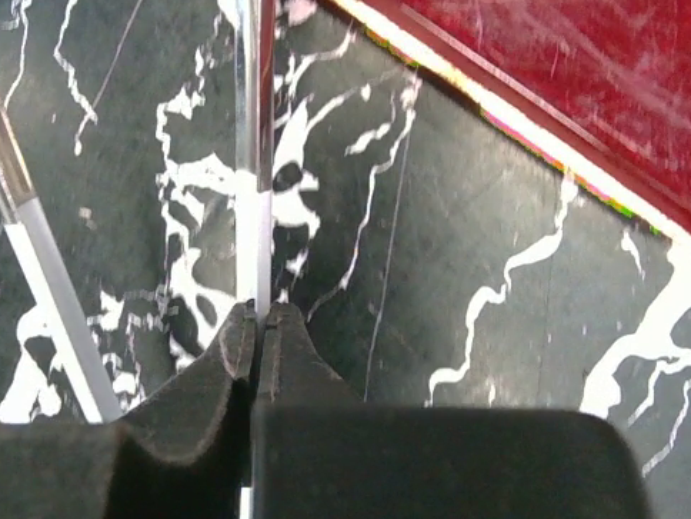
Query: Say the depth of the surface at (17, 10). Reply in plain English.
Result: Maybe 15.5 centimeters.
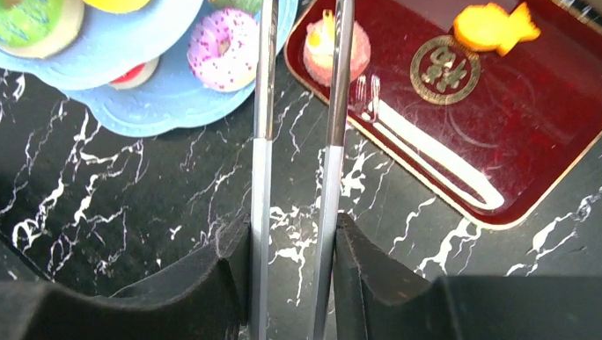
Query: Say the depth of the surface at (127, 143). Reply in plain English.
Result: Maybe 37.7 centimeters.
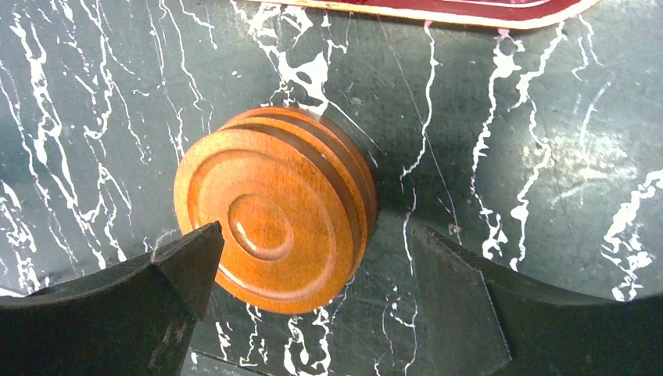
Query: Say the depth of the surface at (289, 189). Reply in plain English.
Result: Maybe 15.9 centimeters.
